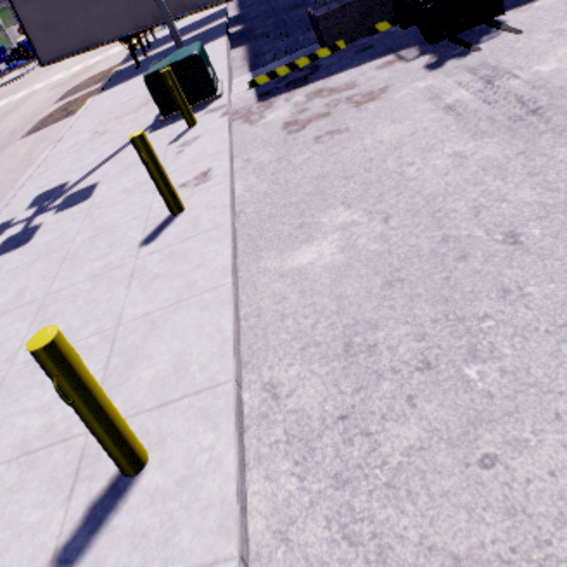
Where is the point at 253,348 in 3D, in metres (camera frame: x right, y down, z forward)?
(-0.27, 0.50, 4.73)

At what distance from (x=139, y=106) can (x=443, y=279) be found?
11.6 metres

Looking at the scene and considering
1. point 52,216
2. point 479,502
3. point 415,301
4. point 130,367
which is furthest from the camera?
point 52,216

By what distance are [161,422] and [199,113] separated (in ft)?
26.4

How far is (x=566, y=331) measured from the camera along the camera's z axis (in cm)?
373

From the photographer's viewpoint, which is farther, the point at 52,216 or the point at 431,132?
the point at 52,216

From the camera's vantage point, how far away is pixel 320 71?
10381mm

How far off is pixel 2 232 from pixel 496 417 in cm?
889

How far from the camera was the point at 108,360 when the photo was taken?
5.13 metres

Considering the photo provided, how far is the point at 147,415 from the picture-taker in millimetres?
4353

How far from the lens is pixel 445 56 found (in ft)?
27.6

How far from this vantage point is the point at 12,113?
2637 cm

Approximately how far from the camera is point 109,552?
140 inches

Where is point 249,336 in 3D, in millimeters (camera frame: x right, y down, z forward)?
(-306, 412, 4874)

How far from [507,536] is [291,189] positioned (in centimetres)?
459

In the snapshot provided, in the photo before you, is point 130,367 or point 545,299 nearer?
point 545,299

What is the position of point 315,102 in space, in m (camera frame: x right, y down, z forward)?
(0.53, -3.08, 9.03)

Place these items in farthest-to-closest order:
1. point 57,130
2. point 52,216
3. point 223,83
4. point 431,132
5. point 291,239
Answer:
point 57,130 > point 223,83 > point 52,216 > point 431,132 > point 291,239

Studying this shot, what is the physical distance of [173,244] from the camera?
6492 mm

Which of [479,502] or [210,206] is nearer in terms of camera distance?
[479,502]

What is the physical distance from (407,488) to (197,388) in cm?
172

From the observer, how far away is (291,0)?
908 inches

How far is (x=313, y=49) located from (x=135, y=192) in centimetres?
647
